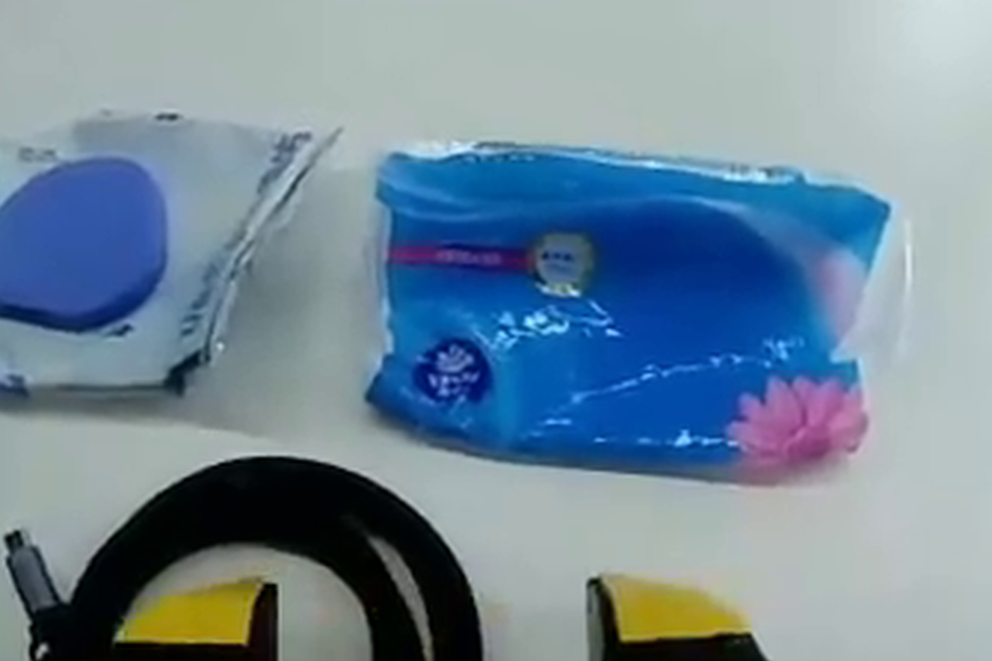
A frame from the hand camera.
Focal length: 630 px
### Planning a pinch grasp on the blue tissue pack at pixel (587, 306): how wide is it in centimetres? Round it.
About 8 cm.

